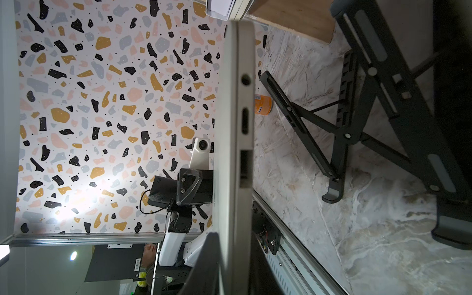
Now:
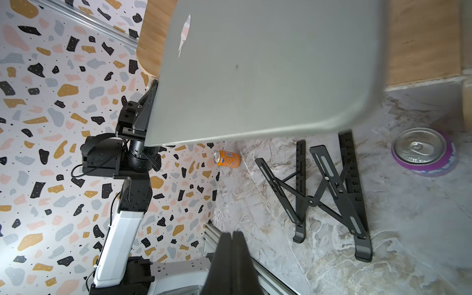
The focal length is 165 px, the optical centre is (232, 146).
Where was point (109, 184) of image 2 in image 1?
[146, 132]
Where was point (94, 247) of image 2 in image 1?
[140, 184]
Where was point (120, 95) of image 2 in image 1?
[146, 43]
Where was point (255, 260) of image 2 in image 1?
[279, 219]
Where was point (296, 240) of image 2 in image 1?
[326, 199]
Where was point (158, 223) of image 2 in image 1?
hidden
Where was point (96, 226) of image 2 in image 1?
[140, 167]
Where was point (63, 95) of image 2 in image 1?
[100, 48]
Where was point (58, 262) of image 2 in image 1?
[117, 191]
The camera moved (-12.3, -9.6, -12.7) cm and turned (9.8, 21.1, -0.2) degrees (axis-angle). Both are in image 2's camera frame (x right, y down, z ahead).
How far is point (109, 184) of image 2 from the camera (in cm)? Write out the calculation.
In image 1: (146, 132)
Lens distortion: small
Without the rotation = (146, 132) rotated by (-9.8, -21.1, 0.2) degrees = (45, 160)
Shift in x = 45 - 109 = -64 px
Pixels from centre = 45 - 232 = -187 px
Depth = (focal length × move right - pixels from centre × move ahead) / shift = (165 × (-12.3) - (-187) × (-12.7)) / (-64) = (-2029.5 - 2374.9) / (-64) = -4404.4 / (-64) = 68.8 cm
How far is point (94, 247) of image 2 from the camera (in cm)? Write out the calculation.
In image 1: (140, 184)
Lens distortion: small, but non-square pixels can throw off triangulation
Depth by eye ≈ 65.2 cm
